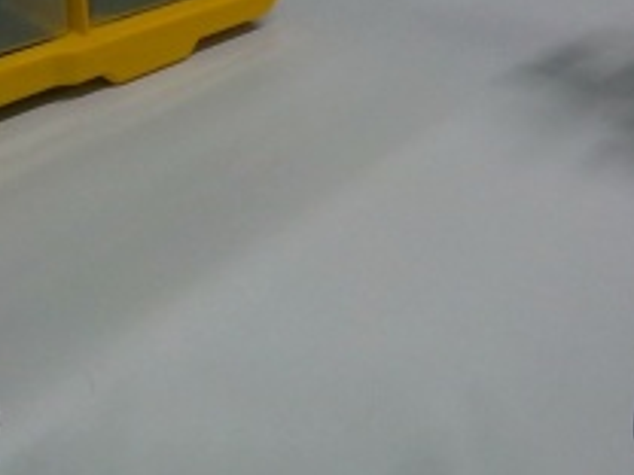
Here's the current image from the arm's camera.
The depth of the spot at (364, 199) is 27.1 cm.
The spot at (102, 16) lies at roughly 30.4 cm from the camera.
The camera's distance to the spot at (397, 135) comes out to 31.7 cm.
